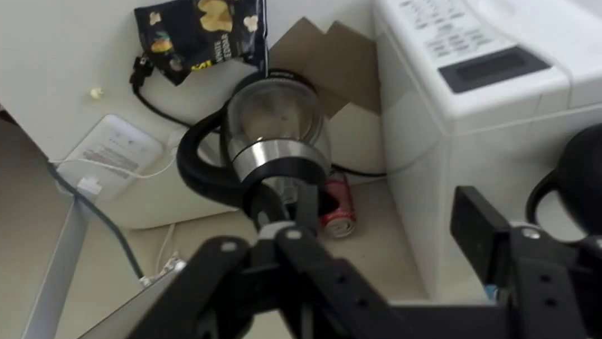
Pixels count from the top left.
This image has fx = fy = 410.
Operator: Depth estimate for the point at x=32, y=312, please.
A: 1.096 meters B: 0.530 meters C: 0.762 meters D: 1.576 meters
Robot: B: 0.530 meters
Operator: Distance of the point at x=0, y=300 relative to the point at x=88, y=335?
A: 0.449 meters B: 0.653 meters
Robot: B: 0.653 meters
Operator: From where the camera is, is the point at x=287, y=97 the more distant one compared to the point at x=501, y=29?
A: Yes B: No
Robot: A: Yes
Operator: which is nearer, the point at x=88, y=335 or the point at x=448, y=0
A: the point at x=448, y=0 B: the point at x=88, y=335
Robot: B: the point at x=88, y=335
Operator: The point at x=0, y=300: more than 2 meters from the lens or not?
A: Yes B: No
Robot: B: No
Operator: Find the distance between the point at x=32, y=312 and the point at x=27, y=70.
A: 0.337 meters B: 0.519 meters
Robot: A: 0.337 meters
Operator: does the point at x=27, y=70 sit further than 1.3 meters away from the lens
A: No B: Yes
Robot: A: No
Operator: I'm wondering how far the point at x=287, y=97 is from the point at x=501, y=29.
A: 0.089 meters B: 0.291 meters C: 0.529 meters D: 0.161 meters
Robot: B: 0.291 meters
